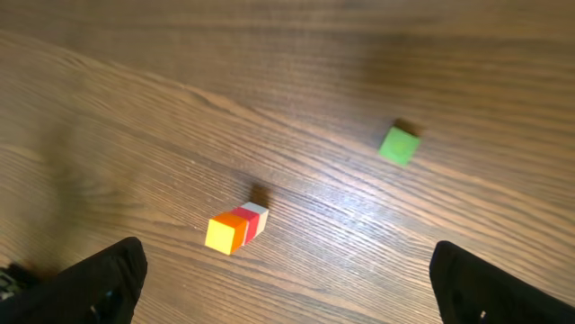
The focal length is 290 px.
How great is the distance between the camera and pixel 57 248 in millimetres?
452

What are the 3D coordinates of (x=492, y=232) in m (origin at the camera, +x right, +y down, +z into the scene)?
(0.187, 0.062, 0.265)

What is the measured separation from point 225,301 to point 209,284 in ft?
0.093

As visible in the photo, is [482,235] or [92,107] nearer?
[482,235]

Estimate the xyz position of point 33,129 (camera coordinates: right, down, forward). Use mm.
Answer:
(-390, -55, 445)

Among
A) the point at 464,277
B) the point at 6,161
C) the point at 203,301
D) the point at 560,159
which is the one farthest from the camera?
the point at 6,161

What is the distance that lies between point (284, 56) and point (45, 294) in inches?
11.53

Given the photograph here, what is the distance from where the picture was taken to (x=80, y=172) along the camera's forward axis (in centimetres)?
42.1

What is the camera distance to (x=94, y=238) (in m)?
0.423

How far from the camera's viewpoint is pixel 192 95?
352 mm

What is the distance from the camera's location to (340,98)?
0.977 ft

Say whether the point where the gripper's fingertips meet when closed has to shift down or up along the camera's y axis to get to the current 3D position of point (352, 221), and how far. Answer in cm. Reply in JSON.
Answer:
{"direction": "down", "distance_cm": 3.0}

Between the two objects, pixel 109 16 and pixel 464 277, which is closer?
pixel 464 277

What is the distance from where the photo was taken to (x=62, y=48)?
413mm

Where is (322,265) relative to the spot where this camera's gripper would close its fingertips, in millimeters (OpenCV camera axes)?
(37, 79, 218)

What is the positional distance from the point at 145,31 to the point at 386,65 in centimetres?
29.6

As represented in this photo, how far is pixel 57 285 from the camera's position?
6.5cm

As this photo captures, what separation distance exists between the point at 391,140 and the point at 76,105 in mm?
425

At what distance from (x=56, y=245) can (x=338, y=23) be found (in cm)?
51.6

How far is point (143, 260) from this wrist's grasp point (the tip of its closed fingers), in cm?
5.0

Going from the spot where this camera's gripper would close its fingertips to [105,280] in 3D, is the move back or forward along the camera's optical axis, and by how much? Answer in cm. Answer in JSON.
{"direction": "back", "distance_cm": 1.9}

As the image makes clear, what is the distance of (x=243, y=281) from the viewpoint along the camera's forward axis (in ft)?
1.148

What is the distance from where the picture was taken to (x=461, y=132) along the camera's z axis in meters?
0.266

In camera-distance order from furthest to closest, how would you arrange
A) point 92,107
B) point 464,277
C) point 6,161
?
1. point 6,161
2. point 92,107
3. point 464,277

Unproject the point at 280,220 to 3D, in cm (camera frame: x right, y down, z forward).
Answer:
(-0.8, 6.2, 32.7)

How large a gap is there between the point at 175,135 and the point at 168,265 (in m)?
0.170
